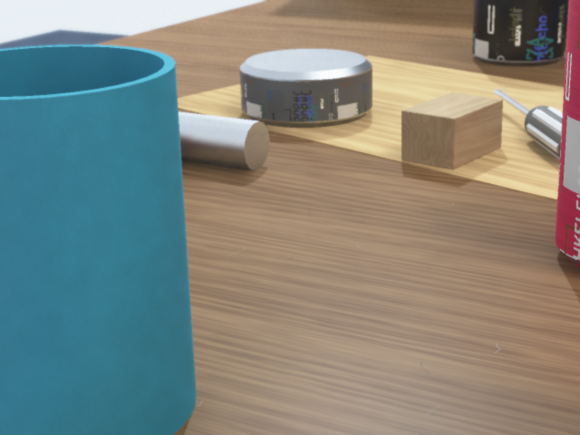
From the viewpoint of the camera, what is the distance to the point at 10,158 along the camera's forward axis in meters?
0.276

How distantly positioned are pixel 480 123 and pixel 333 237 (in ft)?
0.483

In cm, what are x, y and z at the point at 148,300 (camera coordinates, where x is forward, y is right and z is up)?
(30.5, -4.0, -2.3)

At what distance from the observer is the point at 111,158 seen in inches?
11.22

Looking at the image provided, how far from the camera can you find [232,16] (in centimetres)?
109.9

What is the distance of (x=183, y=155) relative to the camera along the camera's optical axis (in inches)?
23.30

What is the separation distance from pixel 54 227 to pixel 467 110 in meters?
0.340

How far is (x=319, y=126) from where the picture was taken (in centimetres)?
66.3

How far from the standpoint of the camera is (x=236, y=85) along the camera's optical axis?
30.86 inches

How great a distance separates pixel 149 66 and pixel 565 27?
1.881 feet

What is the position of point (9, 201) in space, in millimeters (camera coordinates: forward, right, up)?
(280, -73, 4)

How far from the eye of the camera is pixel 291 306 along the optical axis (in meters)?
0.411

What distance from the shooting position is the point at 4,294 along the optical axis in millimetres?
289

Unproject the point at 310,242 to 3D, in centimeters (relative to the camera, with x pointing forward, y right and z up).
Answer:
(47.6, 0.9, -1.1)

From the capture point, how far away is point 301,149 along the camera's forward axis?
2.031 feet
